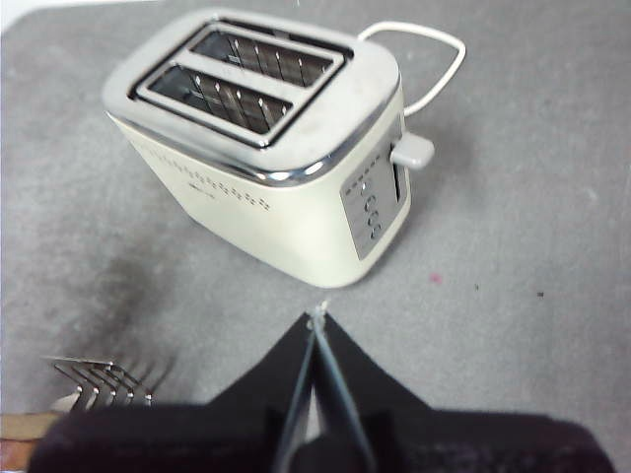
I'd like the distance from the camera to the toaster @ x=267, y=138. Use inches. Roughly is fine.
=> 12 inches
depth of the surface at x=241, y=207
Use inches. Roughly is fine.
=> 14 inches
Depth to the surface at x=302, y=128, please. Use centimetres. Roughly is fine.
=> 31 centimetres
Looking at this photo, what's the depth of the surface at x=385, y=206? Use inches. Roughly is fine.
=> 15 inches
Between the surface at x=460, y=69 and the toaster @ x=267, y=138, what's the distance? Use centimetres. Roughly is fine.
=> 37 centimetres
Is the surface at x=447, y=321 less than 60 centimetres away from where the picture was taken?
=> yes
